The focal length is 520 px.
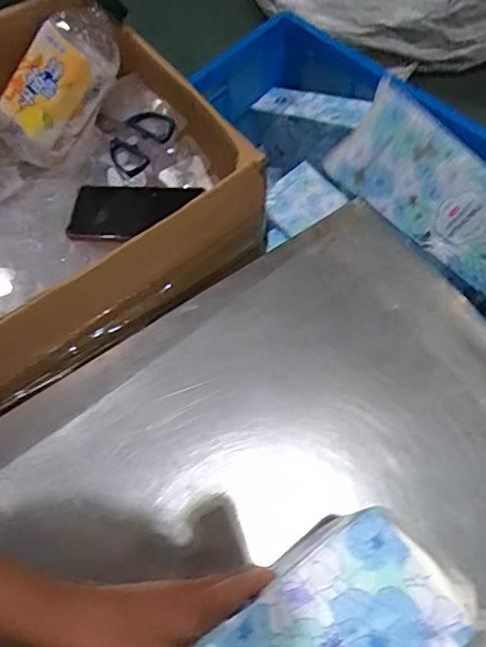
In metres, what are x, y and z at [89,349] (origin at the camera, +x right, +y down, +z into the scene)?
(-0.156, 0.027, 0.522)

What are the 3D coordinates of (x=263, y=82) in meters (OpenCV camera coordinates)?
(0.049, -0.573, 1.254)

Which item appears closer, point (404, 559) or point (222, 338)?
point (404, 559)

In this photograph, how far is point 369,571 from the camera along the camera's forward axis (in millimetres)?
301

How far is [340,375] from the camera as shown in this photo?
517 mm

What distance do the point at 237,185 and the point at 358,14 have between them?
135.5 centimetres

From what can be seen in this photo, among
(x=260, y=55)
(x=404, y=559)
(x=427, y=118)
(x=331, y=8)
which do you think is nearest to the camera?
(x=404, y=559)

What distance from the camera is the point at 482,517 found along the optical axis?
17.78 inches

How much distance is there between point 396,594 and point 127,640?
6.12 inches

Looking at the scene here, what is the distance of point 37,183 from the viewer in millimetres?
671

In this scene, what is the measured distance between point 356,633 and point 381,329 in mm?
308

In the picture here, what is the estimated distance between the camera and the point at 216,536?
0.450 metres

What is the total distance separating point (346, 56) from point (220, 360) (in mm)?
1100

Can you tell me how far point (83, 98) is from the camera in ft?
2.082

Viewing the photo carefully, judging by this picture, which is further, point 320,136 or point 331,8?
point 331,8

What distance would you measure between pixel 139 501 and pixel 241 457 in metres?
0.101

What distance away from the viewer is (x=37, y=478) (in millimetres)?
470

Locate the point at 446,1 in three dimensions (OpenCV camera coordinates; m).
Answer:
(0.567, -0.895, 1.484)

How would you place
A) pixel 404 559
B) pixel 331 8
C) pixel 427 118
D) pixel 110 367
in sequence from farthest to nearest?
pixel 331 8
pixel 427 118
pixel 110 367
pixel 404 559

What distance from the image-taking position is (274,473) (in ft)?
1.560

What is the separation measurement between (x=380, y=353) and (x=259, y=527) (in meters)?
0.207

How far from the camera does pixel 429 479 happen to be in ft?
1.542

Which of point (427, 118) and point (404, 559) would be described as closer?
point (404, 559)
